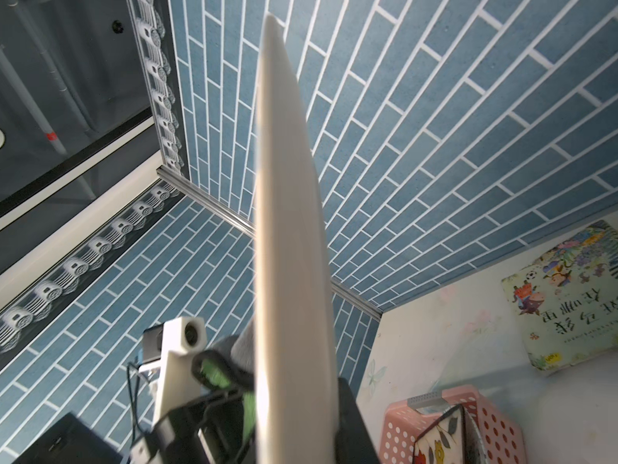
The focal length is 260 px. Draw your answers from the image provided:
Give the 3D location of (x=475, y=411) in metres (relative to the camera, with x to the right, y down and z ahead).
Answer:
(0.216, 0.218, 0.326)

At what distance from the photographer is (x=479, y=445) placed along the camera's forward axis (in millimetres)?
286

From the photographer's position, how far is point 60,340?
25.41 inches

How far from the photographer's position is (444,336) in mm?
573

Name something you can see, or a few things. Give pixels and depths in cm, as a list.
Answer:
- colourful picture book (591, 297): 34.8 cm

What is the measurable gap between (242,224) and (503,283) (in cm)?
76.2

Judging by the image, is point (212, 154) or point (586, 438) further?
point (212, 154)

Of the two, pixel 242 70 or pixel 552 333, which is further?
pixel 242 70

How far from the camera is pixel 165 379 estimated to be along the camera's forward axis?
0.191m

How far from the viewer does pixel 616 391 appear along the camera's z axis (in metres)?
0.277

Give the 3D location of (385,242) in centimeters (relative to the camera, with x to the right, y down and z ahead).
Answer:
(21.1, 2.8, 70.7)

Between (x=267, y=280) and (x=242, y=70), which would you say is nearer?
(x=267, y=280)

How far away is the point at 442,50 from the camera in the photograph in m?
0.389

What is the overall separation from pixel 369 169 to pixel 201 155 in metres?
0.521

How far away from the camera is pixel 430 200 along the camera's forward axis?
1.834ft

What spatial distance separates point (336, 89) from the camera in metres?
0.490

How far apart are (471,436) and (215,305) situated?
703mm

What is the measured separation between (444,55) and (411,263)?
47.0cm
